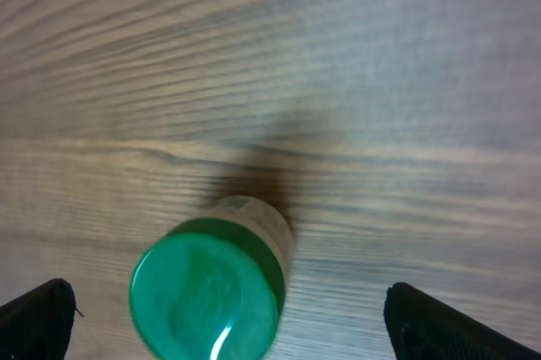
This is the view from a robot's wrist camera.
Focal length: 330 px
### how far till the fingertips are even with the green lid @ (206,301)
1.0 inches.

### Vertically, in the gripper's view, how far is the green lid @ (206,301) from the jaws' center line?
Down: 1.1 inches.

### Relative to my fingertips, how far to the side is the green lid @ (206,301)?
Left: 0.4 inches.

